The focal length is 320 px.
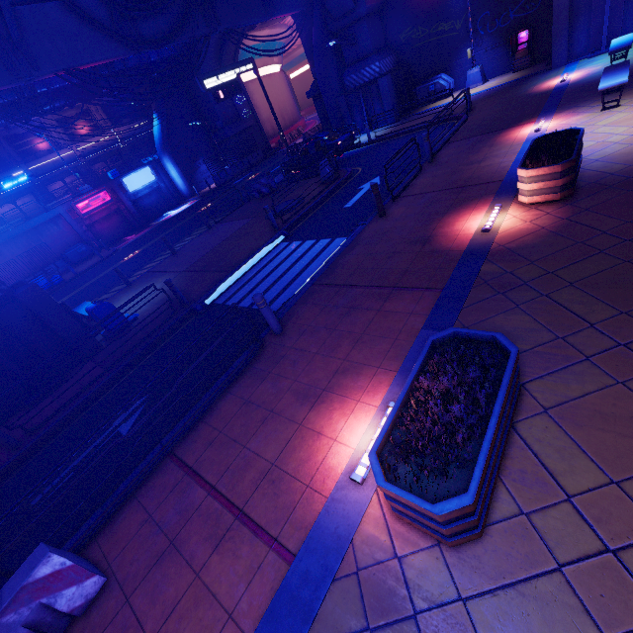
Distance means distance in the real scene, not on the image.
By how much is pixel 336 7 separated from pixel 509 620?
2784 centimetres

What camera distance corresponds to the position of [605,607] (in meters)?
2.47

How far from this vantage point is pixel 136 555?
4375 millimetres

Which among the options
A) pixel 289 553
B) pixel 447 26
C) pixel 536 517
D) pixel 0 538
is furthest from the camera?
pixel 447 26

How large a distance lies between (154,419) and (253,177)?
27535mm

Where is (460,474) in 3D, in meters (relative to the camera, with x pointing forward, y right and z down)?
(2.94, 1.33, 1.46)

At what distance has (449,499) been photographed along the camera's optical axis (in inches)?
106

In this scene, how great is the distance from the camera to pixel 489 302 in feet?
17.9

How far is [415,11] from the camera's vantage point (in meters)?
20.7

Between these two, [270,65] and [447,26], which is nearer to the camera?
[447,26]

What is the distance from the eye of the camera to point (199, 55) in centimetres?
1716

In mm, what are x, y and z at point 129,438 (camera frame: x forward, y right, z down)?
(6754, -4000, 2607)

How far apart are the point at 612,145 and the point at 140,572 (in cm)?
1294

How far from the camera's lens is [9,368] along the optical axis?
9.29 meters

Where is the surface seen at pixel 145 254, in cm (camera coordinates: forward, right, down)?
(2134, -1151, -417)

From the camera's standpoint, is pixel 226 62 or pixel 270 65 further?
pixel 270 65

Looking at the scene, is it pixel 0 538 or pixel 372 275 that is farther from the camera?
pixel 372 275

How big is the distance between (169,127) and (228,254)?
28869 millimetres

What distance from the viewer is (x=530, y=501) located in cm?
316

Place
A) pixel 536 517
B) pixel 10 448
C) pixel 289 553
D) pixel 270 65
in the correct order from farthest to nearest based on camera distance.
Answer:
pixel 270 65, pixel 10 448, pixel 289 553, pixel 536 517

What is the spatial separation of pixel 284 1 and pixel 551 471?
28.4 meters

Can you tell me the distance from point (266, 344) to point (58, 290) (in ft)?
81.5

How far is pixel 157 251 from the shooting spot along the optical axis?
2058 cm
